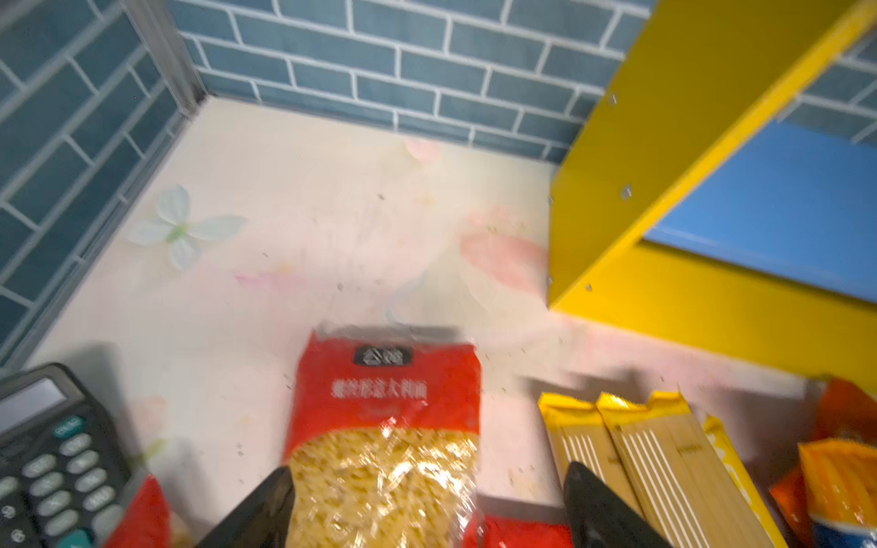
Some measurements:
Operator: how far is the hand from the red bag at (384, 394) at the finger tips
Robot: approximately 0.154 metres
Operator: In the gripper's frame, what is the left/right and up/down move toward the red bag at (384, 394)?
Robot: left by 0.031 metres; down by 0.084 metres
